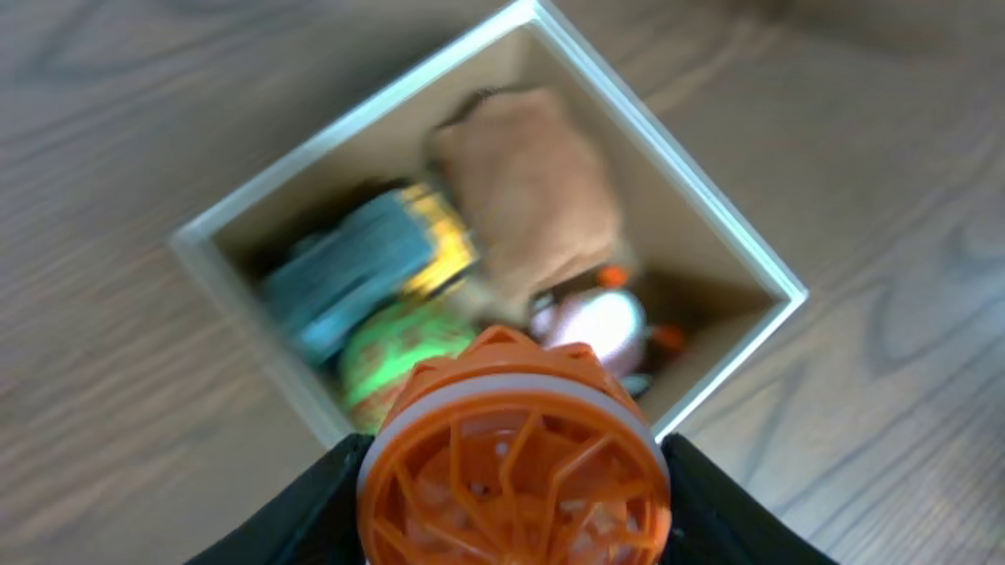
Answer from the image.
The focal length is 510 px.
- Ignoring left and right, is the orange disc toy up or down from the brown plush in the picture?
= down
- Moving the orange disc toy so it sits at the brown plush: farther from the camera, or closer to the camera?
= farther
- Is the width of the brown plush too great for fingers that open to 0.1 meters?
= no
